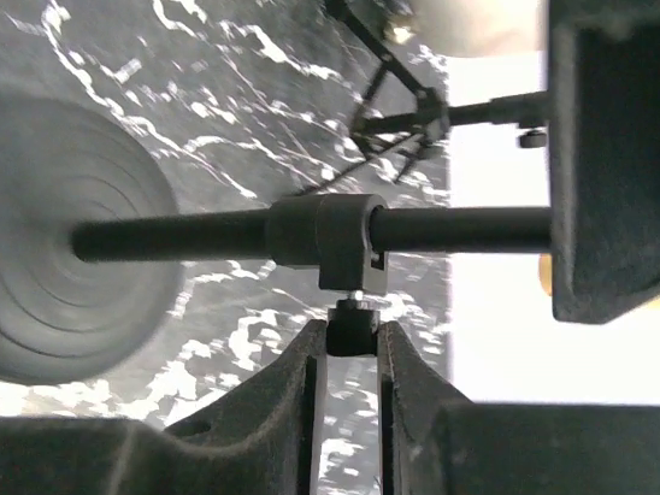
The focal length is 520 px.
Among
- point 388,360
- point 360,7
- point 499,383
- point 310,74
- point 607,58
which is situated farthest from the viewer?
point 499,383

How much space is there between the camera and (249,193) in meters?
0.325

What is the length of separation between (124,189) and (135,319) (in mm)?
58

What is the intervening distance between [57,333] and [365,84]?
0.332m

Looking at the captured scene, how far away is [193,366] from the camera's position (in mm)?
282

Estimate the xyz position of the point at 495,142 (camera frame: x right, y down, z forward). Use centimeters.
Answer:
(20.9, -13.2, 64.7)

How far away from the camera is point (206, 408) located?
0.275ft

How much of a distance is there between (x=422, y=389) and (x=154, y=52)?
0.240 m

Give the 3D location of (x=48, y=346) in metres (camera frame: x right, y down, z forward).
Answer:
(-0.108, 0.038, 0.210)

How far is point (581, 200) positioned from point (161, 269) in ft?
0.668

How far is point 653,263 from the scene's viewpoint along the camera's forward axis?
3.96 inches

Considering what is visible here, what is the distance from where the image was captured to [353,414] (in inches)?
16.66

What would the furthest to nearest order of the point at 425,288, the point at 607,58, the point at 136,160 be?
the point at 425,288 → the point at 136,160 → the point at 607,58

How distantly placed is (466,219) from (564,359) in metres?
0.541

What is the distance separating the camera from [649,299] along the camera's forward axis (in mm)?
106

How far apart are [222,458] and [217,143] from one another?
0.276 metres

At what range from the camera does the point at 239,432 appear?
0.228 ft

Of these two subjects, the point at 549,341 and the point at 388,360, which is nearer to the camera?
the point at 388,360

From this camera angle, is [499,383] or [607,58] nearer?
[607,58]

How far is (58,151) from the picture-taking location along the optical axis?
0.213 metres

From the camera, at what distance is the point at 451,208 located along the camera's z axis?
0.449ft

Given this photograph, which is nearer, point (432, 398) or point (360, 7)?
point (432, 398)

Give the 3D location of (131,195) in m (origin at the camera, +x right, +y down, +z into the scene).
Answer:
(-0.087, -0.022, 0.240)
